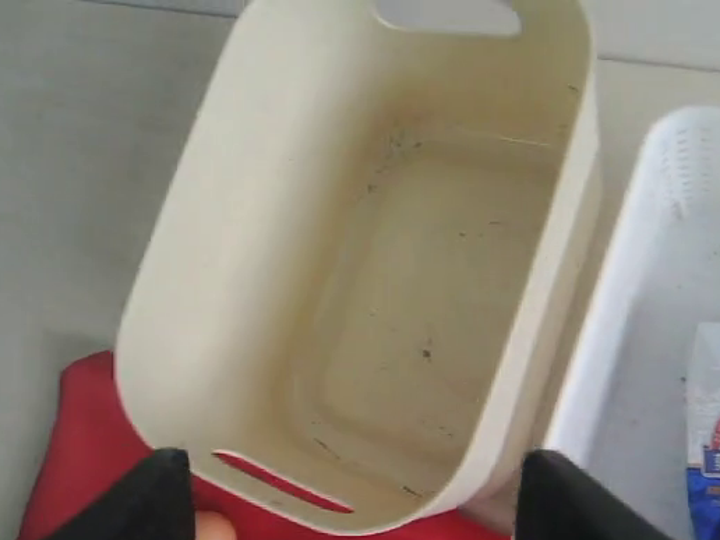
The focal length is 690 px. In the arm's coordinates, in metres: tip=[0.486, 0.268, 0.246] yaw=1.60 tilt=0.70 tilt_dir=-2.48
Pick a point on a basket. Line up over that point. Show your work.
Basket: pixel (350, 296)
Where the gripper would land: (575, 464)
Gap right in the image ~ -0.131 m
Gap up in the image ~ 0.098 m
Image right, in the arm's axes = (cos(yaw), sin(yaw)) = (cos(1.60), sin(1.60)) = (-0.029, 1.000)
Image up, in the arm's axes = (-sin(yaw), cos(yaw)) = (-1.000, -0.029)
Move = gap right * image right + gap up * image up = -0.131 * (-0.029, 1.000) + 0.098 * (-1.000, -0.029) = (-0.094, -0.134) m
Target = tip + move = (0.486, 0.268) + (-0.094, -0.134) = (0.392, 0.134) m
Length of the move = sqrt((-0.094)**2 + (-0.134)**2) = 0.164 m
Already lined up (within 0.02 m)? 0.164 >= 0.02, so no
